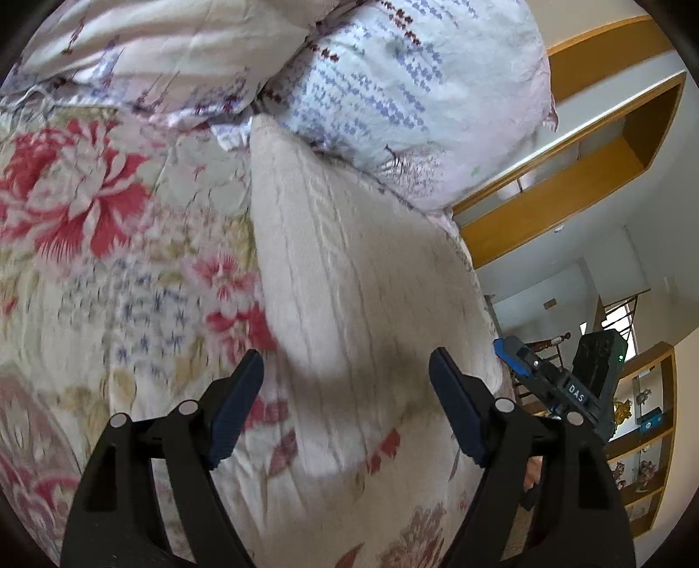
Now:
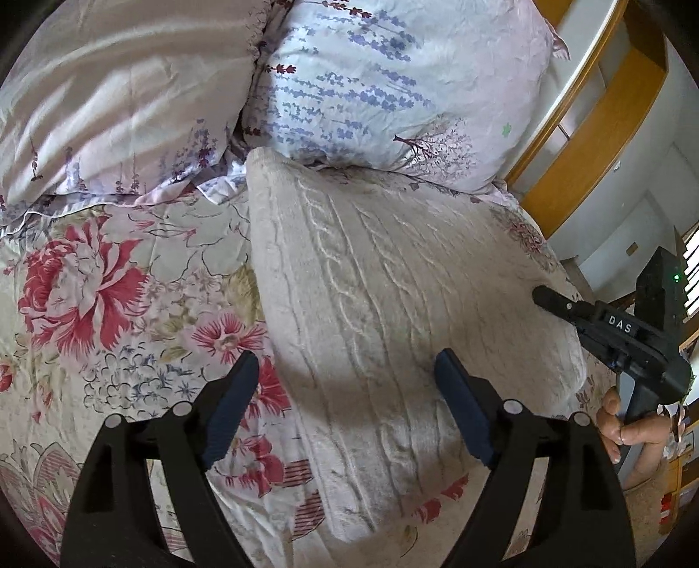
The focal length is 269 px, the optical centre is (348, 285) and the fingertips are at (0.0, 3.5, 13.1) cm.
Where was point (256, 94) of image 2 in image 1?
[292, 65]
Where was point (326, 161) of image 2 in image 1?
[321, 146]
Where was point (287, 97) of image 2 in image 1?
[320, 80]
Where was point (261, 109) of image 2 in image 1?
[291, 80]
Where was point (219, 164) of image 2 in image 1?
[238, 114]
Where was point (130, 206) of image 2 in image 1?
[144, 121]
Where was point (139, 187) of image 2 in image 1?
[159, 106]
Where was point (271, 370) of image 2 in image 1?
[259, 313]
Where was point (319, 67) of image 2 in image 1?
[357, 67]
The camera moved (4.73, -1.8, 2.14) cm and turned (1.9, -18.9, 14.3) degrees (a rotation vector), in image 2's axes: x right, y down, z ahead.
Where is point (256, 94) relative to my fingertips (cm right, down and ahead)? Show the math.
In image 1: (292, 65)
Lens distortion: too large to triangulate
Depth ≈ 19.0 cm
Right of the camera ≈ -8.4 cm
Down from the camera ≈ -17.5 cm
Offset = (right, down, depth) − fingertips = (-8.4, -17.5, 19.0) − (0.0, 3.5, 13.1) = (-8.4, -21.0, 5.9) cm
Would the fingertips close on that exact spot? no
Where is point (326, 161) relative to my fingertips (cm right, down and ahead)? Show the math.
In image 1: (321, 146)
Lens distortion: too large to triangulate
Depth ≈ 25.7 cm
Right of the camera ≈ -2.2 cm
Down from the camera ≈ -12.8 cm
Offset = (right, down, depth) − fingertips = (-2.2, -12.8, 25.7) − (0.0, 3.5, 13.1) = (-2.2, -16.3, 12.6) cm
Would the fingertips close on that exact spot? no
